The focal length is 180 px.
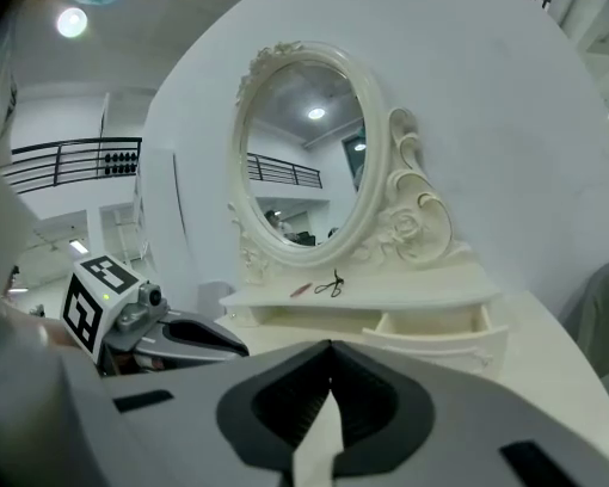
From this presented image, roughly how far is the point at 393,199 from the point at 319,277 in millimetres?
264

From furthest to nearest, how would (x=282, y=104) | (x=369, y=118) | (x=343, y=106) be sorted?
(x=282, y=104)
(x=343, y=106)
(x=369, y=118)

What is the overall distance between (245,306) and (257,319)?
0.199 ft

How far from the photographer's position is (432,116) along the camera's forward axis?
0.883ft

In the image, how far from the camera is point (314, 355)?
88mm

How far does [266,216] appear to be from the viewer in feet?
1.997

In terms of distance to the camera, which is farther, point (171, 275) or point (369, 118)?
point (171, 275)

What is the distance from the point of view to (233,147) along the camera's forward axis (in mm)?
592

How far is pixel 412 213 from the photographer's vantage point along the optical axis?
0.302 metres

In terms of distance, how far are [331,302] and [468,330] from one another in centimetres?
24.0

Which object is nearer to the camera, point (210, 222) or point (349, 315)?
point (349, 315)

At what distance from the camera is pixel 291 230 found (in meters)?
0.548

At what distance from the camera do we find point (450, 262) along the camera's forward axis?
0.270 m

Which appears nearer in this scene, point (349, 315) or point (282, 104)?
point (349, 315)

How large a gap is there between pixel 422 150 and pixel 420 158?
0.051 feet

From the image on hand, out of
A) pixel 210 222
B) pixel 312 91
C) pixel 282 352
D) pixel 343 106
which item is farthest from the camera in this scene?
pixel 210 222

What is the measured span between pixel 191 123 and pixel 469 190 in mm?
1356

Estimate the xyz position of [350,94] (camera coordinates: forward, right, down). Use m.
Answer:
(0.364, 0.100, -0.370)

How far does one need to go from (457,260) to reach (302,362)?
0.342 metres

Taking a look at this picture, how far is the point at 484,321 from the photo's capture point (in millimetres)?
139

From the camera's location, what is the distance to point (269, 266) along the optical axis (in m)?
0.586

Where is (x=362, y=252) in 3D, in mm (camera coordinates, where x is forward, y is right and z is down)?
(386, 129, 20)

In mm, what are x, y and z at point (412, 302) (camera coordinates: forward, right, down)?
(220, 153, 85)
